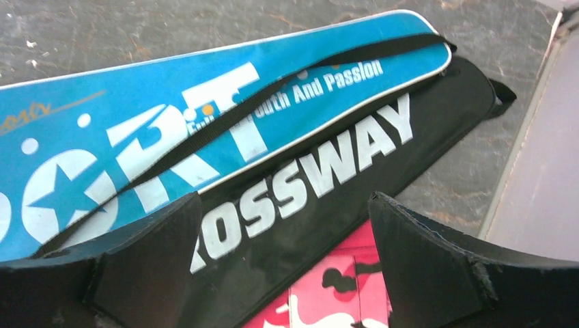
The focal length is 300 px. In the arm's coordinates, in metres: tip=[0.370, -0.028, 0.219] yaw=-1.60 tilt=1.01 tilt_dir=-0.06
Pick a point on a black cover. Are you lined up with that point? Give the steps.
Black cover: at (274, 225)
Where the gripper would land if lowered straight down: (277, 199)
Error right in the image ≈ -0.004 m
Error up in the image ≈ -0.028 m
Image right, in the arm's axes = (cos(yaw), sin(yaw)) = (cos(-1.60), sin(-1.60)) = (-0.029, -1.000)
Image up, in the arm's axes = (-sin(yaw), cos(yaw)) = (1.000, -0.029)
Move = error right × image right + error up × image up = -0.004 × (-0.029, -1.000) + (-0.028) × (1.000, -0.029) = (-0.028, 0.005) m
New position = tip + move = (0.370, -0.028) + (-0.028, 0.005) = (0.342, -0.023) m
Distance to move = √((-0.028)² + 0.005²) = 0.028 m
Lined up (within 0.02 m)? 0.028 ≥ 0.02, so no
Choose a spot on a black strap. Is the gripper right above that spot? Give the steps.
Black strap: at (392, 47)
Where the gripper would land if lowered straight down: (277, 199)
Error right in the image ≈ 0.126 m
Error up in the image ≈ 0.168 m
Image right, in the arm's axes = (cos(yaw), sin(yaw)) = (cos(-1.60), sin(-1.60)) = (-0.029, -1.000)
Image up, in the arm's axes = (-sin(yaw), cos(yaw)) = (1.000, -0.029)
Move = error right × image right + error up × image up = 0.126 × (-0.029, -1.000) + 0.168 × (1.000, -0.029) = (0.164, -0.131) m
New position = tip + move = (0.370, -0.028) + (0.164, -0.131) = (0.534, -0.159) m
Distance to move = √(0.164² + (-0.131)²) = 0.210 m
Lined up (within 0.02 m)? 0.210 ≥ 0.02, so no
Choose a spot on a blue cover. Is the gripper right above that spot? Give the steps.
Blue cover: at (93, 123)
Where the gripper would land if lowered straight down: (277, 199)
Error right in the image ≈ -0.199 m
Error up in the image ≈ 0.081 m
Image right, in the arm's axes = (cos(yaw), sin(yaw)) = (cos(-1.60), sin(-1.60)) = (-0.029, -1.000)
Image up, in the arm's axes = (-sin(yaw), cos(yaw)) = (1.000, -0.029)
Move = error right × image right + error up × image up = -0.199 × (-0.029, -1.000) + 0.081 × (1.000, -0.029) = (0.087, 0.197) m
New position = tip + move = (0.370, -0.028) + (0.087, 0.197) = (0.457, 0.169) m
Distance to move = √(0.087² + 0.197²) = 0.215 m
Lined up (within 0.02 m)? 0.215 ≥ 0.02, so no
